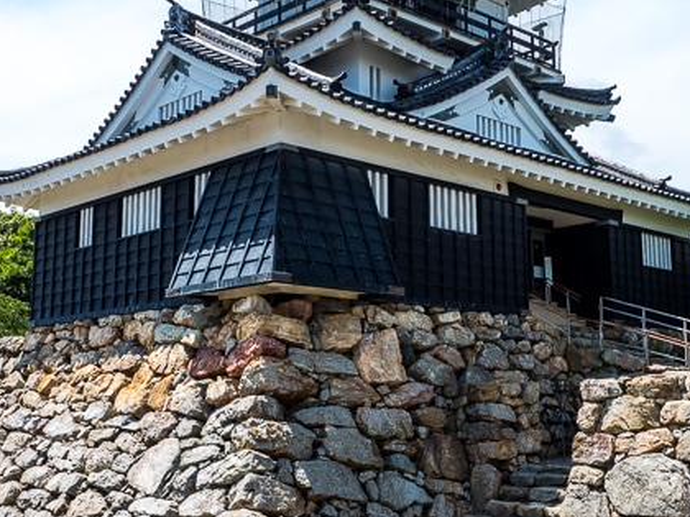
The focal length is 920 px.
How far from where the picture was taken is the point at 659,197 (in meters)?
18.7

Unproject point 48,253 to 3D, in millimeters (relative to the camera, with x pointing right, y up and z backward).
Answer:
(-5901, 102, -18602)

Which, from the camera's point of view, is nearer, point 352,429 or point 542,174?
point 352,429

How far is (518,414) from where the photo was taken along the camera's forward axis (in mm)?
14848

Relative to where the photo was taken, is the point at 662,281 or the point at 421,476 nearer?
the point at 421,476

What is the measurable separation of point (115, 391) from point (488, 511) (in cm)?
626

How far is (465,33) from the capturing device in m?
22.0

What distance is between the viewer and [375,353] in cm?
1384

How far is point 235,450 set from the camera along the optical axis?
41.0 ft

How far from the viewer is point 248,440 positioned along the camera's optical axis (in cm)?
1238

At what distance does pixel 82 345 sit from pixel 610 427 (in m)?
9.46

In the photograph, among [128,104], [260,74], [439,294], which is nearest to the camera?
[260,74]

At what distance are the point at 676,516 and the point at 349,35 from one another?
1191 cm

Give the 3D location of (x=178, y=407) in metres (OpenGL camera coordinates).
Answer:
(-2.45, -2.20, -13.67)

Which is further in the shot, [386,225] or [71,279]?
[71,279]

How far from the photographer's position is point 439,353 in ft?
48.0

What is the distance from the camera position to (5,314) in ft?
84.1

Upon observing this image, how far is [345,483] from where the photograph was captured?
498 inches

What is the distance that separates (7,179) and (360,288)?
329 inches

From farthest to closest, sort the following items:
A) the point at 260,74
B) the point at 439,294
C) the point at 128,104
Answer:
the point at 128,104 → the point at 439,294 → the point at 260,74

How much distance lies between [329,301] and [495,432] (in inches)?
131

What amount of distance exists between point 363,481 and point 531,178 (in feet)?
21.6

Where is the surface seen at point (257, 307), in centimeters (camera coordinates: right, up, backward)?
(-127, -71, -1338)
